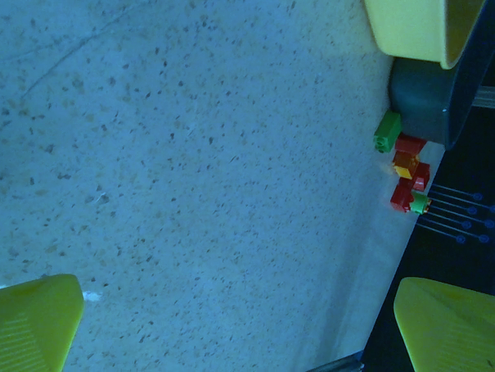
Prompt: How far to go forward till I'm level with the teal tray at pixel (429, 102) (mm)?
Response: 269 millimeters

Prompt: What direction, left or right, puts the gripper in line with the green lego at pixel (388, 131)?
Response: right

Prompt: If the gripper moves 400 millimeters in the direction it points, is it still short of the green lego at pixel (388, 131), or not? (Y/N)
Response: N

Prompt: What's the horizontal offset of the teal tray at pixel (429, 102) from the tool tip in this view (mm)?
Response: right: 202 millimeters

